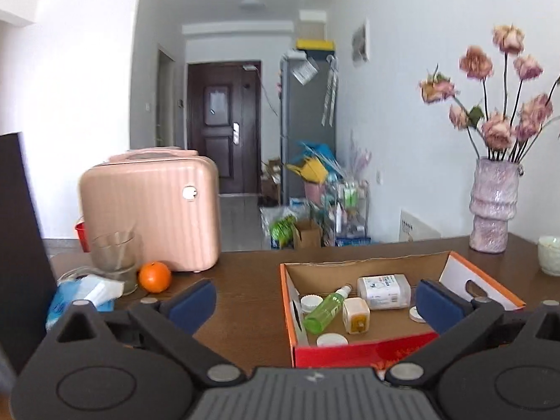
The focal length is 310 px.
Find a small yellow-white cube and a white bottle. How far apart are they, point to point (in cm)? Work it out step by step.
Small yellow-white cube: pixel (356, 315), depth ~ 42.1 cm
White bottle: pixel (383, 292), depth ~ 47.7 cm
Difference in the image plane ~ 5.3 cm
Depth difference = 47.7 - 42.1 = 5.6 cm
Distance = sqrt(difference in the image plane**2 + depth difference**2) = sqrt(5.3**2 + 5.6**2) = 7.7 cm
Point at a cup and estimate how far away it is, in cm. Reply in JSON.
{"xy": [553, 255], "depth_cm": 54.7}
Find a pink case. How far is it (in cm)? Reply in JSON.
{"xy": [150, 209], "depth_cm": 54.4}
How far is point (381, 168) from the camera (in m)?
2.048
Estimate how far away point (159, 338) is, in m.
0.068
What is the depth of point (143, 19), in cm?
228.6
